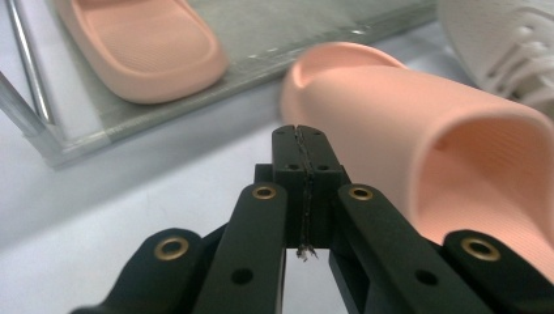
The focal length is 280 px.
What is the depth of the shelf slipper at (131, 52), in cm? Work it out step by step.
Actual size ≈ 10.1 cm
Endpoints: (82, 52), (222, 52)
Size in pixels = 222 - 82 = 140 px
Depth = focal length · actual size / size in pixels = 280 · 10.1 / 140 = 20.2 cm
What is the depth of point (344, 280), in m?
0.074
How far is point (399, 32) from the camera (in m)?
0.298
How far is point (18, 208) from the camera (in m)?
0.154
